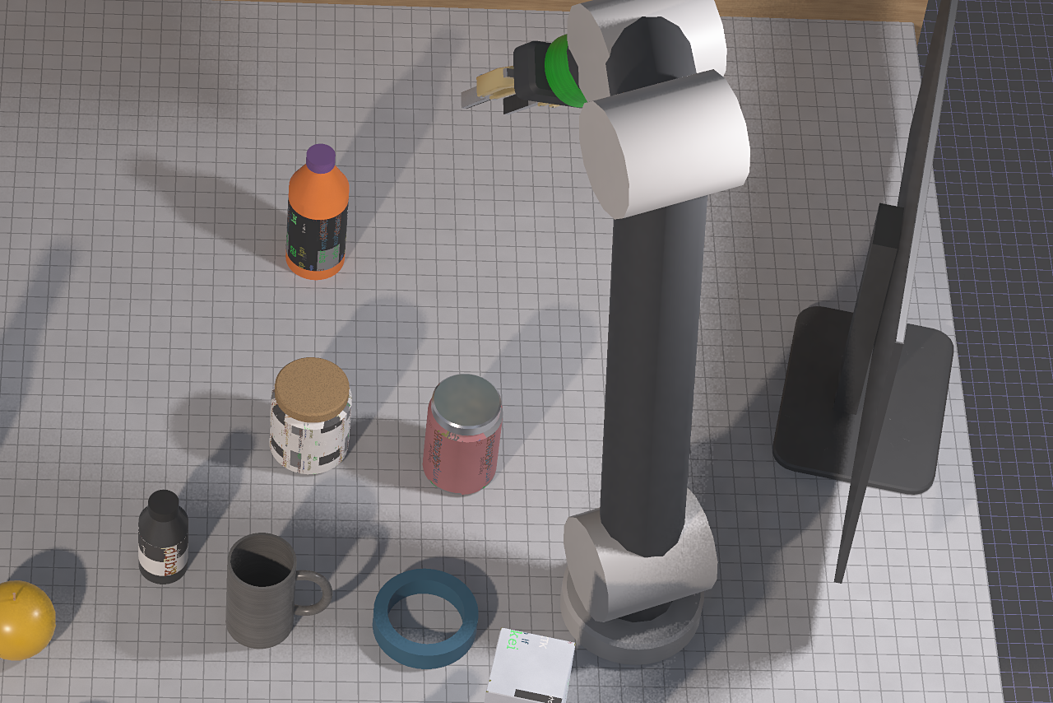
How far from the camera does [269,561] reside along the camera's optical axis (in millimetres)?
3634

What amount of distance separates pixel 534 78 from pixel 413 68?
585 mm

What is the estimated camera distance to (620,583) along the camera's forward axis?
3.573 m

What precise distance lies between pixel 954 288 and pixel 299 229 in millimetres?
1299

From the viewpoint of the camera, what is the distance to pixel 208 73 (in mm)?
4105

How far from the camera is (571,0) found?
13.759 feet

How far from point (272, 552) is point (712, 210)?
2.321ft

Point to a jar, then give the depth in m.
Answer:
[462,434], 3.695 m

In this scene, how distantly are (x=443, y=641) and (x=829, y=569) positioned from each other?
412mm

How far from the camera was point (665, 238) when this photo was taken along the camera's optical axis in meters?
3.294

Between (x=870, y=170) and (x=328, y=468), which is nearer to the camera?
(x=328, y=468)

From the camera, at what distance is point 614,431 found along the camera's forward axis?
11.422 feet

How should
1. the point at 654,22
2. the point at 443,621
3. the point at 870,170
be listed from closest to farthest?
the point at 654,22
the point at 443,621
the point at 870,170

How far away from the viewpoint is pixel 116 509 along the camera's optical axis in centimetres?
373.0

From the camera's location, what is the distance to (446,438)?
3.703m

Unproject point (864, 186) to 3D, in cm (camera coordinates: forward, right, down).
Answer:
(408.0, 37.1, -18.1)

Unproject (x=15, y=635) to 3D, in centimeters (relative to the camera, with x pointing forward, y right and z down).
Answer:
(356.0, -49.0, 27.2)
